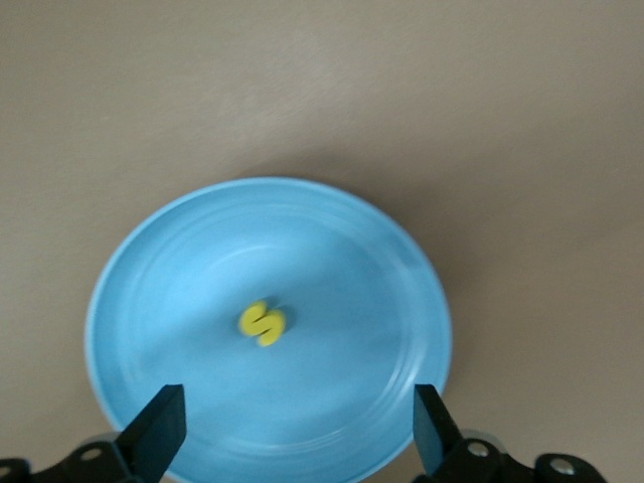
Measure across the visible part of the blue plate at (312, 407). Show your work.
Actual size ~ 19.3 cm
Edges: (87, 330), (450, 330)
Size in the image = 450 - 87 = 363 px
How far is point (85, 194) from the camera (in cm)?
20.9
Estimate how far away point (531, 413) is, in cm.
26.0
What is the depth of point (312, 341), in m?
0.231
